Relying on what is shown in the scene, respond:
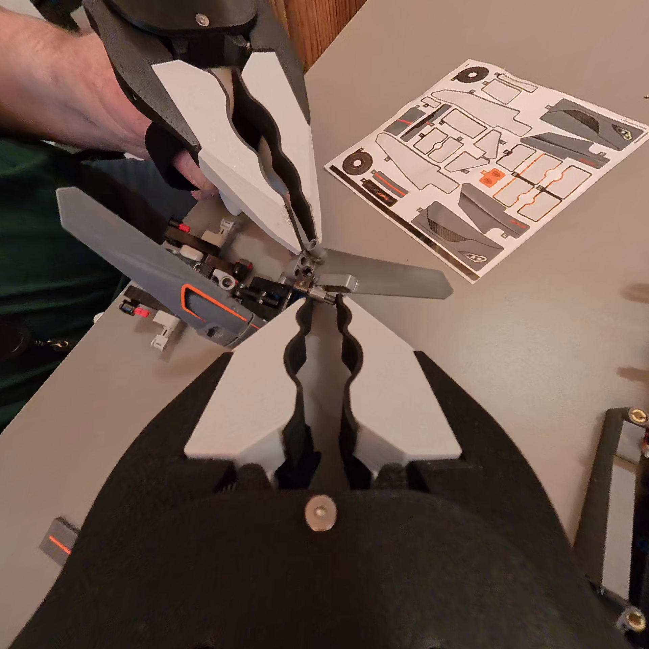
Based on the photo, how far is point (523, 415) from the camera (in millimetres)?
137

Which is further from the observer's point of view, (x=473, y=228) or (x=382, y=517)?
(x=473, y=228)

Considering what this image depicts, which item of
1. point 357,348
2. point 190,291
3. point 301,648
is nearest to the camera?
point 301,648

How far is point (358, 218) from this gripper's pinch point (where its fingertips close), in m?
0.082

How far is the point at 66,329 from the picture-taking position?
0.227m

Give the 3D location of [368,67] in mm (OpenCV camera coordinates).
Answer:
(41, -242, 257)

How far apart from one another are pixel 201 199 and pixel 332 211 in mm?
106

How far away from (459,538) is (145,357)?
0.211 m

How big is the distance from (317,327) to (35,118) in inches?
9.81

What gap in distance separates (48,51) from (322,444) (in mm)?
283

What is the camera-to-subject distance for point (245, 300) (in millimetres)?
158

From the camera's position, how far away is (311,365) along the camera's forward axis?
168 millimetres

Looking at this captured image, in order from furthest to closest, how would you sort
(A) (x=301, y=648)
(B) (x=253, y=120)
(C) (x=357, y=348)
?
(B) (x=253, y=120)
(C) (x=357, y=348)
(A) (x=301, y=648)

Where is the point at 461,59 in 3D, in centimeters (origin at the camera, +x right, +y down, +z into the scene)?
(11.8, -22.8, 23.5)

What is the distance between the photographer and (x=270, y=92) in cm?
14.3

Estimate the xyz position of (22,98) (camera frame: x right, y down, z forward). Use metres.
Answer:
(-0.203, -0.152, 0.183)

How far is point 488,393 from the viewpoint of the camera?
143 mm

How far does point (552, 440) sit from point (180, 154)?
0.244 meters

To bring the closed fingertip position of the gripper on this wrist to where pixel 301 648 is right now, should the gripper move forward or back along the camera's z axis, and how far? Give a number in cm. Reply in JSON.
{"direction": "back", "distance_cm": 11.6}

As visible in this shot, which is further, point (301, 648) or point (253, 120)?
point (253, 120)

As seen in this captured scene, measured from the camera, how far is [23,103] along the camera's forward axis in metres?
0.187

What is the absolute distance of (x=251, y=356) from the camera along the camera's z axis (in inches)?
3.59

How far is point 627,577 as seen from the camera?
98mm

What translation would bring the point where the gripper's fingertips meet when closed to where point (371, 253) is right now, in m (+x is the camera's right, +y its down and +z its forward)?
(0.032, -0.034, 0.034)

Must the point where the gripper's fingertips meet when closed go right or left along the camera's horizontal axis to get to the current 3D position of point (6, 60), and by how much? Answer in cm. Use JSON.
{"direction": "left", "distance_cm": 20.1}

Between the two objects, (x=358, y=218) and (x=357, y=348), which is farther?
(x=358, y=218)

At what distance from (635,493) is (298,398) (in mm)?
154
